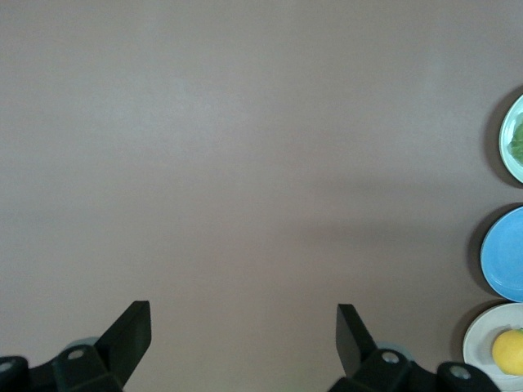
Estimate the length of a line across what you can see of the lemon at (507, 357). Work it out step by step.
Physical span ≈ 7.8 cm
Opposite edges: (507, 331), (507, 373)
Apparent span = 373 − 331 = 42 px
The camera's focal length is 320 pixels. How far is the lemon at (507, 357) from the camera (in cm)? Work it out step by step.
Depth = focal length × physical span ÷ apparent span = 320 × 7.8 ÷ 42 = 59.4 cm
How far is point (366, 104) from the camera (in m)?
0.584
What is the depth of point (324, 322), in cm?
65.6
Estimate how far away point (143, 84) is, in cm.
59.1
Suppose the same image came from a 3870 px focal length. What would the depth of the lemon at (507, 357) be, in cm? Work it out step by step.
Depth = focal length × physical span ÷ apparent span = 3870 × 7.8 ÷ 42 = 718.7 cm
